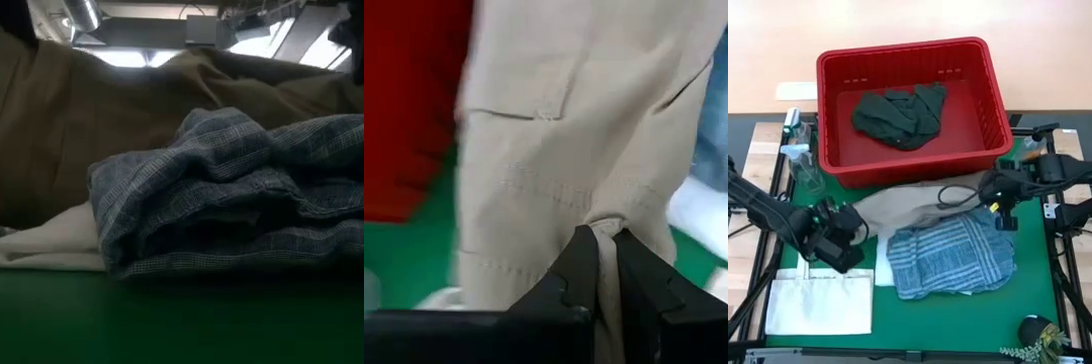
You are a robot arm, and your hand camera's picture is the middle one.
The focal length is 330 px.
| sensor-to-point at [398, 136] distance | 269 millimetres |
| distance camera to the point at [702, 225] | 278 millimetres |
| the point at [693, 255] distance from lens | 275 millimetres |
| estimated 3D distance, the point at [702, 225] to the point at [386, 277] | 301 millimetres |
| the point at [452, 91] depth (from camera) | 312 millimetres |
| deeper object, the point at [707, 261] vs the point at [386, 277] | the point at [386, 277] |
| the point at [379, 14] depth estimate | 203 millimetres |
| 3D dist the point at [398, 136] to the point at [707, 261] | 273 millimetres |
